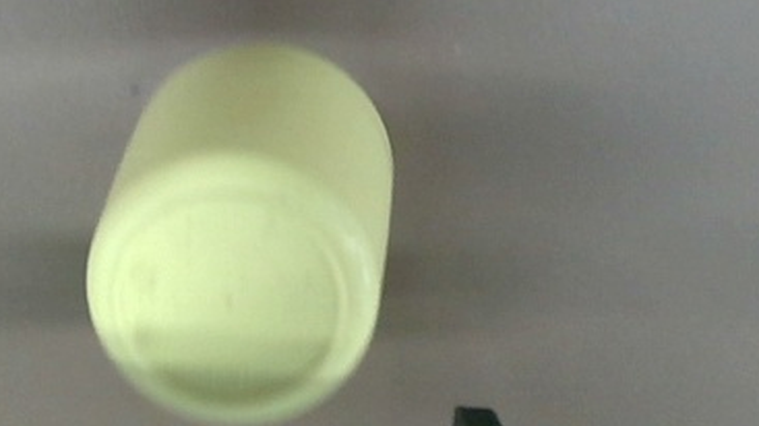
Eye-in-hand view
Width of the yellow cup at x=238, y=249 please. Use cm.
5.5
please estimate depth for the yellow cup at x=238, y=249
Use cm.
14.8
